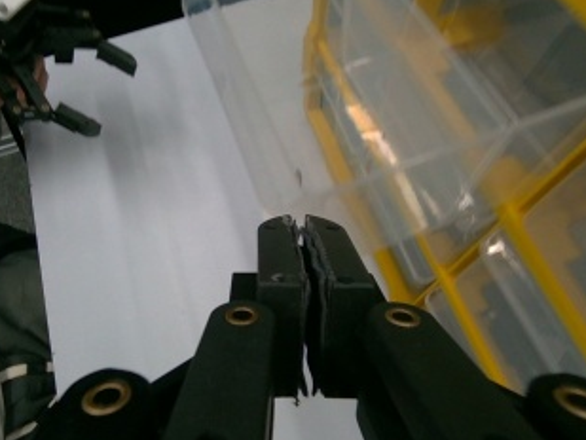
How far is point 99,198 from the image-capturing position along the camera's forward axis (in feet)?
1.483

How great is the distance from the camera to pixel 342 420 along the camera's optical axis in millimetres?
357

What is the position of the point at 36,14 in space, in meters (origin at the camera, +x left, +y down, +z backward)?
(0.232, -0.187, -0.351)

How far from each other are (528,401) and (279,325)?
39mm

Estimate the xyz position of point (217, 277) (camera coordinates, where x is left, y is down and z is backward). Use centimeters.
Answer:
(7.7, 5.8, -41.2)

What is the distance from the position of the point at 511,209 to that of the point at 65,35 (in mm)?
392

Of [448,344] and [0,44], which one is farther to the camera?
[0,44]

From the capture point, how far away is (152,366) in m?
0.375

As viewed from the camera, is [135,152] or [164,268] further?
[135,152]

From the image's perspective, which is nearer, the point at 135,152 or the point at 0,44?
the point at 0,44

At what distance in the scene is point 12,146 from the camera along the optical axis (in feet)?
4.122

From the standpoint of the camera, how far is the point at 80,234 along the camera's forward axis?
1.417 ft

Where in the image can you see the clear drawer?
(272, 105)

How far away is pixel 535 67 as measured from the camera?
0.223 meters

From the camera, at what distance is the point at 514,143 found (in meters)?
0.136

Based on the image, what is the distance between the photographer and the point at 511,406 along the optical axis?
53 mm

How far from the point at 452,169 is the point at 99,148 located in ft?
1.483

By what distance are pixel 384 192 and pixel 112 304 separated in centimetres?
34.9
